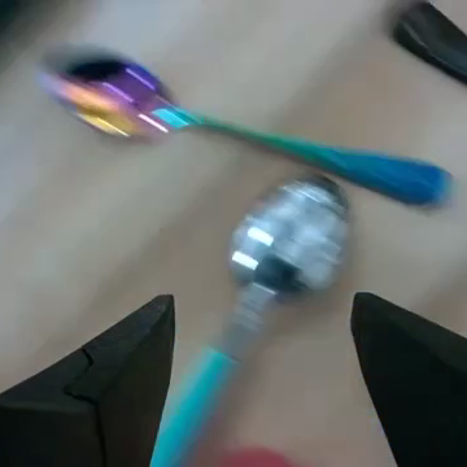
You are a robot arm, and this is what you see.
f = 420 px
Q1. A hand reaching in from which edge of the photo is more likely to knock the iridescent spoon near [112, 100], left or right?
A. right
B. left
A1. B.

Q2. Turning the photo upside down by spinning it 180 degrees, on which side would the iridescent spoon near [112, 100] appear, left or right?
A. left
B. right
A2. B.

